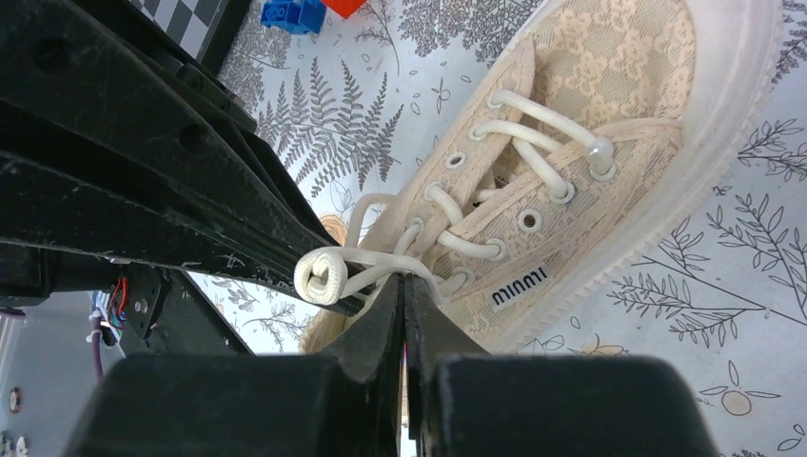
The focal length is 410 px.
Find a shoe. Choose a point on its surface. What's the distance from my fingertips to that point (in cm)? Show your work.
Where the fingertips would meet: pixel (405, 284), depth ~ 14.9 cm
Shoe: pixel (583, 152), depth ~ 14.2 cm
Ahead = object depth - fingertip depth = 14.2 - 14.9 = -0.7 cm
Right of the fingertips ~ 6.2 cm
Down from the fingertips ~ -4.6 cm
Straight-line distance = sqrt(ahead**2 + right**2 + down**2) = sqrt((-0.7)**2 + 6.2**2 + (-4.6)**2) = 7.8 cm
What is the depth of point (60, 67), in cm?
8.1
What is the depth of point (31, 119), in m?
0.08
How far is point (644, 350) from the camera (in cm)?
17.8
